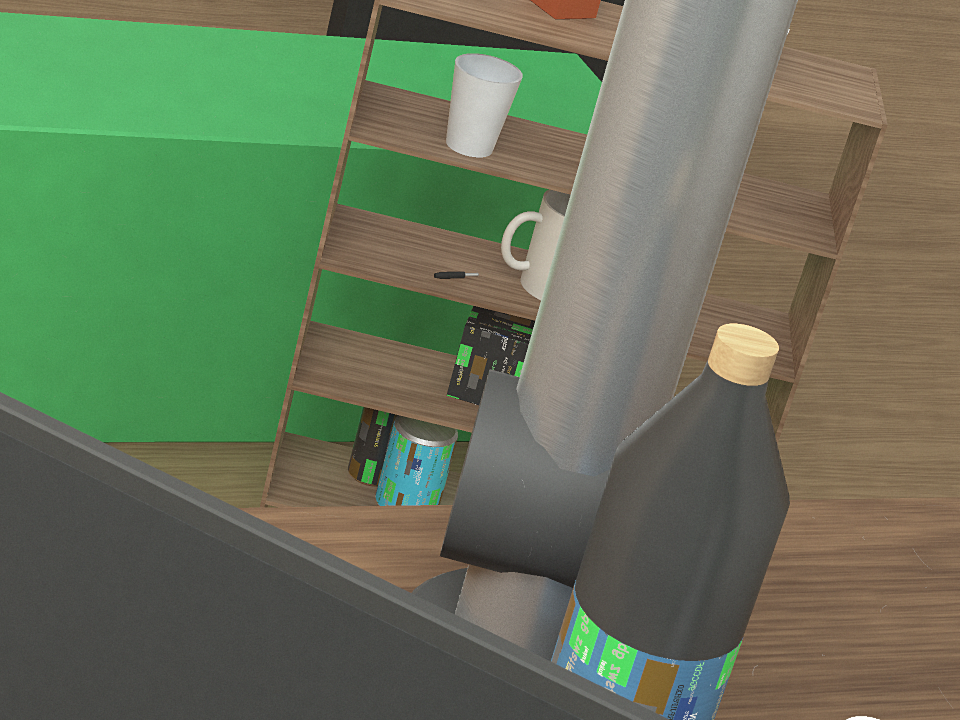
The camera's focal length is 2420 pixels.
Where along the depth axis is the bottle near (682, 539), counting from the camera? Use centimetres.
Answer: 114.2
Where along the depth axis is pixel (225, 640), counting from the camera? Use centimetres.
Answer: 78.4
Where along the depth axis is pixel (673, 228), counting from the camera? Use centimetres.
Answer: 121.1
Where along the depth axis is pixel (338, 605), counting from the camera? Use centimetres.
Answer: 75.9
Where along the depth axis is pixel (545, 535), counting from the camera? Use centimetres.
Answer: 127.9
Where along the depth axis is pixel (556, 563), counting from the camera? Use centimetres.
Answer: 129.0
